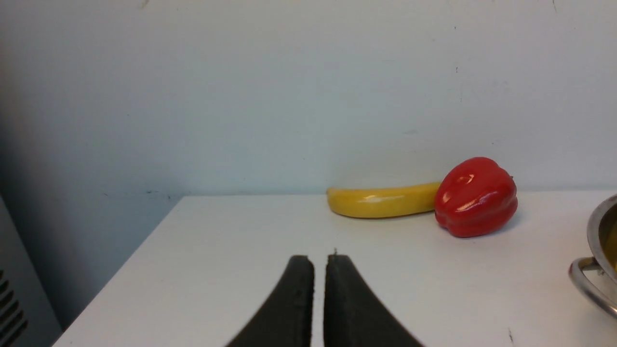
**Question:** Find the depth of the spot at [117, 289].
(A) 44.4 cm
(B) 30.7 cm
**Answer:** (A) 44.4 cm

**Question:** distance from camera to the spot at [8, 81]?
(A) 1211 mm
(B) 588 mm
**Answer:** (B) 588 mm

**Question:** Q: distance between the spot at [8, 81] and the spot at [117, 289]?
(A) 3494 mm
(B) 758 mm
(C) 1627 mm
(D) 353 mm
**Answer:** (D) 353 mm

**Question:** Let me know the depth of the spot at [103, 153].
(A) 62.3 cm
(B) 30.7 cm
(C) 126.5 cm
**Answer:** (A) 62.3 cm

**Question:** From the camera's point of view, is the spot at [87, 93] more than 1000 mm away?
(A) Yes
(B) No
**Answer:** (B) No

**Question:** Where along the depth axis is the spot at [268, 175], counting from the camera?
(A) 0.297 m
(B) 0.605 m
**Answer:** (B) 0.605 m

